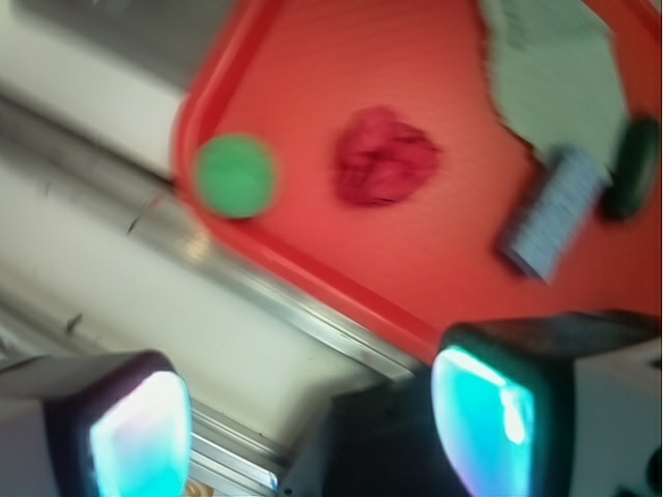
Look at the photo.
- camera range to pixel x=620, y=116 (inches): 9
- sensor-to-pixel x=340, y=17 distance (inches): 8
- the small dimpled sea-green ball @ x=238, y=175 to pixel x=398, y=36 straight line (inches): 5
